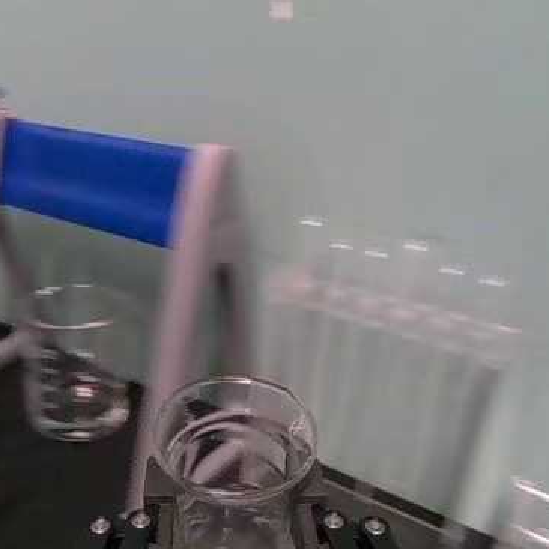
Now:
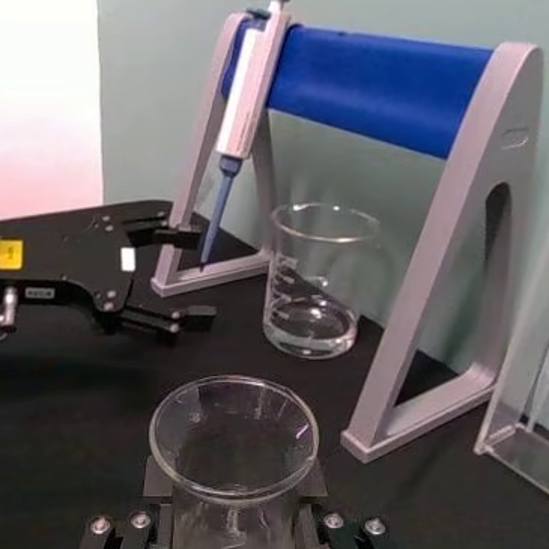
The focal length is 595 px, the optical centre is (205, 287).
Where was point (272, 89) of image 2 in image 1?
[1, 184]
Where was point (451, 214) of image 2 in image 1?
[186, 299]
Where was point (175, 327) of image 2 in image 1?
out of view
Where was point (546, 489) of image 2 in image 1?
hidden
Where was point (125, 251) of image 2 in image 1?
out of view
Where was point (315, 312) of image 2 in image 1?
[83, 391]
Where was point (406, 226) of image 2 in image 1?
[153, 294]
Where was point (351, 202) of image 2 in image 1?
[98, 279]
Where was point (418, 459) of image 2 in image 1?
hidden
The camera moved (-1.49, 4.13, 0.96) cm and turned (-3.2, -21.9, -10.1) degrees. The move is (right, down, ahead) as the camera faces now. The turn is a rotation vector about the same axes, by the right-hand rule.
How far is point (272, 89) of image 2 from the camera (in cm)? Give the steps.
Same point in image 1: (1, 184)
Lens distortion: small
Without the rotation = (1, 184) rotated by (3.2, 21.9, 10.1) degrees = (257, 142)
Parallax in y = 142 − 89 = 53 px
Pixels from centre = 142 − 287 = -145 px
Depth = (focal length × move down − pixels from centre × move ahead) ÷ parallax = (595 × 4.13 − (-145) × 0.96) ÷ 53 = (2457.35 − (-139.2)) ÷ 53 = 2596.55 ÷ 53 = 49.0 cm
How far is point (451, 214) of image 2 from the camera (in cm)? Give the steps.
Same point in image 1: (186, 299)
Lens distortion: small
Without the rotation = (186, 299) rotated by (3.2, 21.9, 10.1) degrees = (422, 283)
Parallax in y = 283 − 214 = 69 px
Pixels from centre = 283 − 287 = -4 px
Depth = (focal length × move down − pixels from centre × move ahead) ÷ parallax = (595 × 4.13 − (-4) × 0.96) ÷ 69 = (2457.35 − (-3.84)) ÷ 69 = 2461.19 ÷ 69 = 35.7 cm
